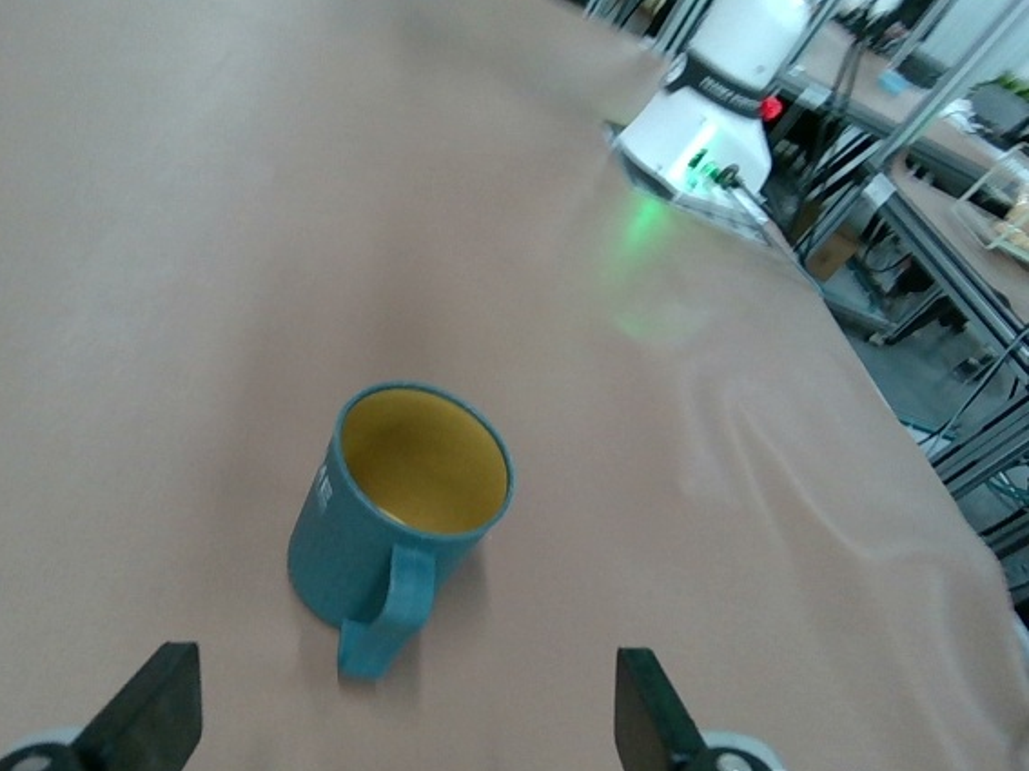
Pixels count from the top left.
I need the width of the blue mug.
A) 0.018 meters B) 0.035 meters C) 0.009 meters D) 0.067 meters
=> D
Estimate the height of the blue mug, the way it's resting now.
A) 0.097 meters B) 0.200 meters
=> A
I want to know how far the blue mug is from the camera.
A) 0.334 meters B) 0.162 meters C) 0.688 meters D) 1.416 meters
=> A
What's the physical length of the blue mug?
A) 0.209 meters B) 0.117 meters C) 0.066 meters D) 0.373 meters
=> B
